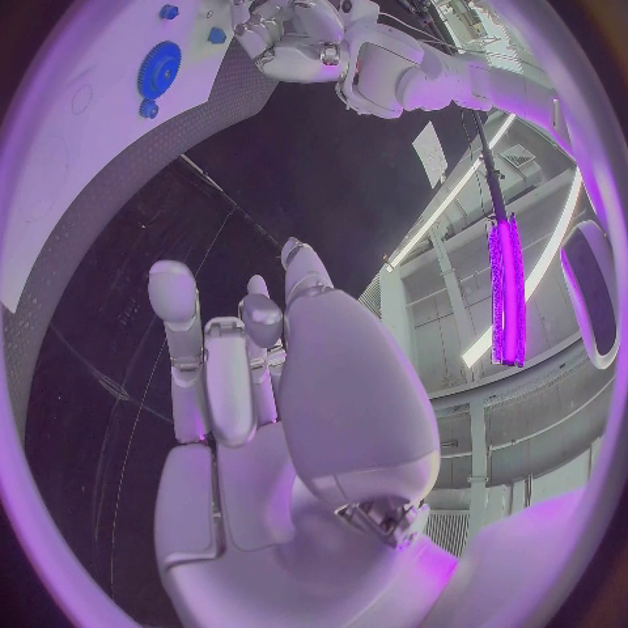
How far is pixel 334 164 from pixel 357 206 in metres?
0.25

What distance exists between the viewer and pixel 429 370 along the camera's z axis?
2.25 metres

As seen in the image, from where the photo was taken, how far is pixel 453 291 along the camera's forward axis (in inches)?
73.78

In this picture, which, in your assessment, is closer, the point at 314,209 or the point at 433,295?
the point at 314,209

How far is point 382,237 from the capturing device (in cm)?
108.4

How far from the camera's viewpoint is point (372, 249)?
1123 mm

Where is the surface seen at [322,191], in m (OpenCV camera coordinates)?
(0.076, -0.535, 0.882)

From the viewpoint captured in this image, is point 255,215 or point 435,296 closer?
point 255,215

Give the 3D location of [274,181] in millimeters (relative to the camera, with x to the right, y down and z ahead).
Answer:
(-179, -547, 806)

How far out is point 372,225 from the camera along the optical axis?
103.2 centimetres

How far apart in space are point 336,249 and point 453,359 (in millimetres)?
2300

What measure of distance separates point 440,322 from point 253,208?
9.622ft

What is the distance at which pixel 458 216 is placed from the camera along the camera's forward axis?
94.16 inches

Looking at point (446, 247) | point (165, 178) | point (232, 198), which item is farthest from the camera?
point (446, 247)

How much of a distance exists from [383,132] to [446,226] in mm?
2911

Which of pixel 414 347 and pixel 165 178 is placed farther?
pixel 414 347

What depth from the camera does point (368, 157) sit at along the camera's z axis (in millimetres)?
806

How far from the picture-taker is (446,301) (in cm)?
237.7

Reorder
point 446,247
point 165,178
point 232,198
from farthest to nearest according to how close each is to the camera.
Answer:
1. point 446,247
2. point 232,198
3. point 165,178

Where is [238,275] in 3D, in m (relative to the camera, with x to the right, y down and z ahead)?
(-0.330, -0.143, 0.789)

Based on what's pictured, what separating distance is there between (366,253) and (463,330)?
1590mm

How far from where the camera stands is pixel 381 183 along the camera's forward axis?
893 mm

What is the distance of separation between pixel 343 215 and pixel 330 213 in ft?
0.27
